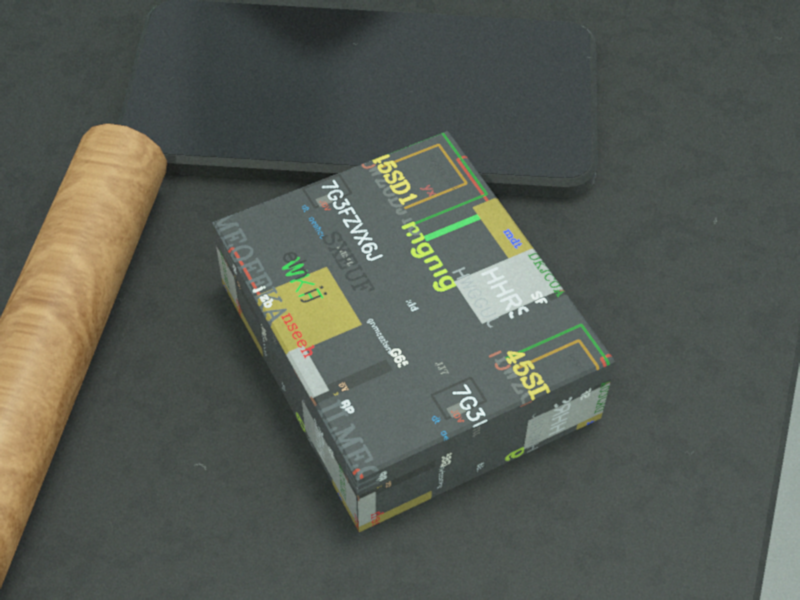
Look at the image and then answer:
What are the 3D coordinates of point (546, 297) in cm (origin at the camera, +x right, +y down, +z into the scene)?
(3.7, -0.1, 33.3)

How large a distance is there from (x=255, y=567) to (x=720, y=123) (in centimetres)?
19.7

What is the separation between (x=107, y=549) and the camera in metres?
0.324

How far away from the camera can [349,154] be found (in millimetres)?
387

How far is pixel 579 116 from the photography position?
39.6 centimetres

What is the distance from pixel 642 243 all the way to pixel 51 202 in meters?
0.171

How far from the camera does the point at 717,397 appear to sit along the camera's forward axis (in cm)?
35.0

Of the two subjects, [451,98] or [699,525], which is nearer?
[699,525]

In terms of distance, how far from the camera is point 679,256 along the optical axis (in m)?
0.377

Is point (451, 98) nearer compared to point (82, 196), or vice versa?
point (82, 196)

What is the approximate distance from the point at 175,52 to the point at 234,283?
0.096 meters

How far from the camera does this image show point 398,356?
0.323m

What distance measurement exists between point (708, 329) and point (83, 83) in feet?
0.669

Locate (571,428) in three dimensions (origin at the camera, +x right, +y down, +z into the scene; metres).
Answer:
(0.044, 0.033, 0.341)

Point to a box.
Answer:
(410, 326)

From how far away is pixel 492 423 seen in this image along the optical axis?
0.316 meters

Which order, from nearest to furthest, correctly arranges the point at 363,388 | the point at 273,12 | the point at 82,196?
the point at 363,388 < the point at 82,196 < the point at 273,12

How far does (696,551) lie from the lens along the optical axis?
325 mm
